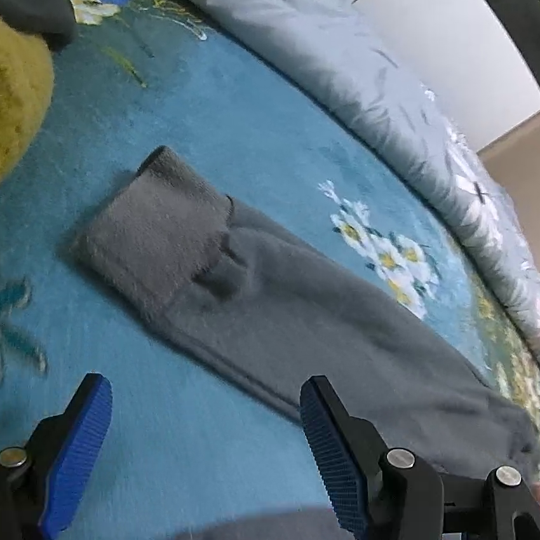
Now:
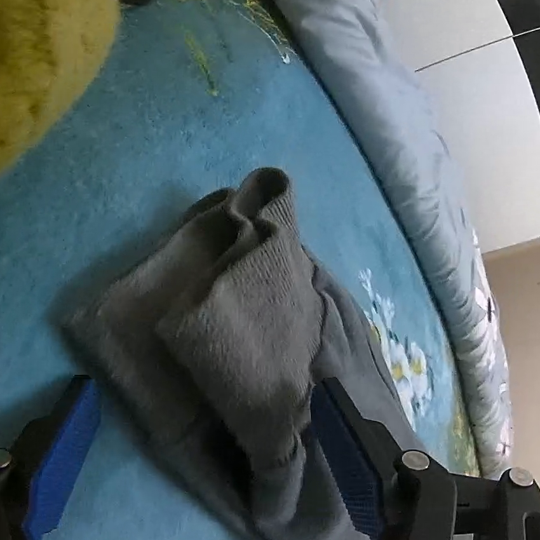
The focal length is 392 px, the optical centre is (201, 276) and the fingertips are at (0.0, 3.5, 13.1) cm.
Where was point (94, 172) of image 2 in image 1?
[68, 163]
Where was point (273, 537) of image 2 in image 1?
[281, 392]
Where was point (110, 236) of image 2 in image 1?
[90, 196]
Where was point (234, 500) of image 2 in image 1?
[228, 360]
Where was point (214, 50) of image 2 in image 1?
[136, 54]
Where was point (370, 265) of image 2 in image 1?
[331, 177]
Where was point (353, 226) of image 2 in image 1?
[305, 150]
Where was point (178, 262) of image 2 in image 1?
[133, 195]
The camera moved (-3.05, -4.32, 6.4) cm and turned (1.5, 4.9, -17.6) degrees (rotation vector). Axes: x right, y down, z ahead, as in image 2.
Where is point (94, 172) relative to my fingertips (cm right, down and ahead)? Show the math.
Same point in image 1: (68, 163)
Lens distortion: too large to triangulate
Estimated depth: about 14.0 cm
Right of the camera: about -4.0 cm
Down from the camera: about -3.9 cm
Offset = (right, down, depth) - fingertips = (-4.0, -3.9, 14.0) - (0.0, 3.5, 13.1) = (-4.0, -7.4, 0.9) cm
Is that point where the fingertips would close? no
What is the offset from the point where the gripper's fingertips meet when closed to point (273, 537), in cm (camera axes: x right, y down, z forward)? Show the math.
Same point in image 1: (281, 392)
Lens distortion: too large to triangulate
Estimated depth: about 14.8 cm
Right of the camera: about 3.3 cm
Down from the camera: about 11.9 cm
Offset = (right, down, depth) - fingertips = (3.3, 11.9, 14.8) - (0.0, 3.5, 13.1) = (3.3, 8.4, 1.7) cm
Is that point where the fingertips would close? no
